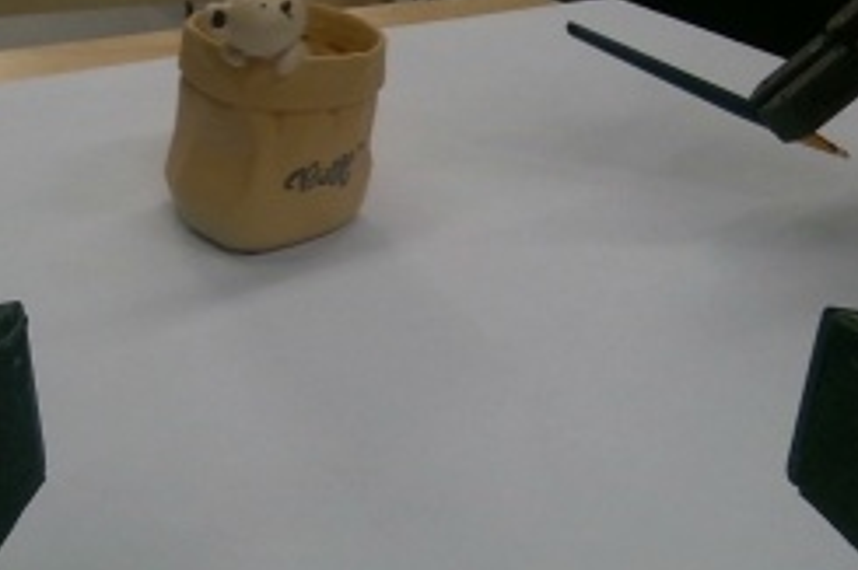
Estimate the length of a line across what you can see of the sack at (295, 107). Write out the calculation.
True size ≈ 7.3 cm
Edge pixels: (181, 94), (372, 117)
Size in pixels = √((372 - 181)² + (117 - 94)²) = 192 px
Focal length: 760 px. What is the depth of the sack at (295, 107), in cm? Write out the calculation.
Depth = focal length · true size / size in pixels = 760 · 7.3 / 192 = 28.9 cm
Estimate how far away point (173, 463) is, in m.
0.22
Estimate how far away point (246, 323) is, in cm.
26.9
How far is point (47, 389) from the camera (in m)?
0.23
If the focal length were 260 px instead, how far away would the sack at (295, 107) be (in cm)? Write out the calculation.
Depth = focal length · true size / size in pixels = 260 · 7.3 / 192 = 9.9 cm
